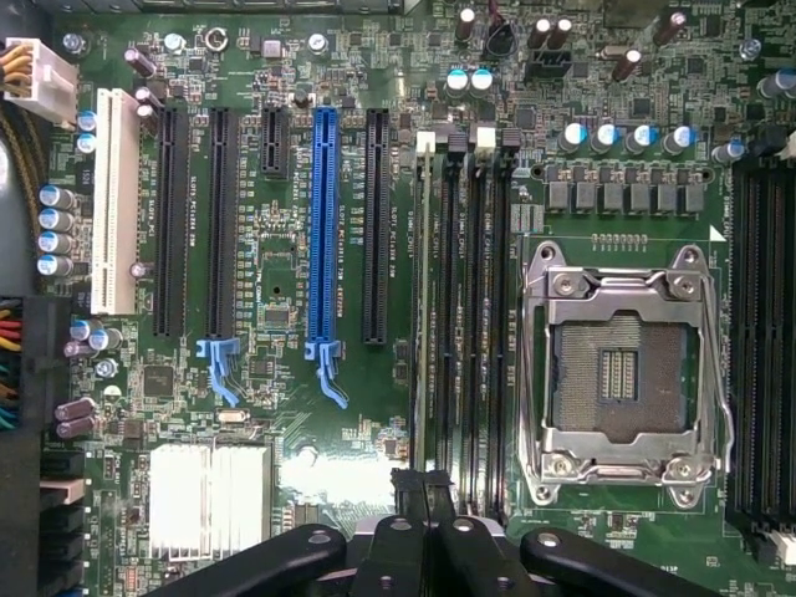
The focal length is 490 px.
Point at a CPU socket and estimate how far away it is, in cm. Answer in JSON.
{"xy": [623, 397], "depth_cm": 18.9}
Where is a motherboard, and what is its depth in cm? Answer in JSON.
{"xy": [470, 241], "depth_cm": 19.2}
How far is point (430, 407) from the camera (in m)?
0.192
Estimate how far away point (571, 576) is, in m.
0.088
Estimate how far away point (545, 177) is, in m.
0.193
